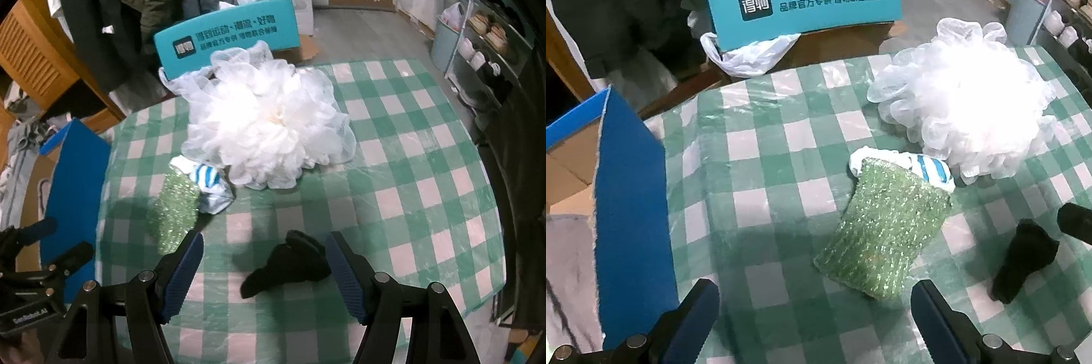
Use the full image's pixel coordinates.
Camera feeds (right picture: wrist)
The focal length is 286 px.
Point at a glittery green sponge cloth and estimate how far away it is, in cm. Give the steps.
Pixel: (883, 233)
Edge pixels: (855, 289), (913, 173)
Span in pixels = √((913 − 855)² + (289 − 173)²) = 130 px
Actual span ≈ 10.4 cm
Distance = focal length × actual span ÷ span in pixels = 286 × 10.4 ÷ 130 = 22.9 cm
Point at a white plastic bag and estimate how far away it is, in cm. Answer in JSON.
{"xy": [746, 51], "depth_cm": 42.4}
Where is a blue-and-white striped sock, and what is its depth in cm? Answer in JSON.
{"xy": [929, 169], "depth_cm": 22.0}
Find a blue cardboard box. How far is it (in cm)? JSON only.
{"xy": [628, 207], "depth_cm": 18.4}
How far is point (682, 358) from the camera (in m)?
0.073
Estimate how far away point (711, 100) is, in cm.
28.9
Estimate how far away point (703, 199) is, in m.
0.249
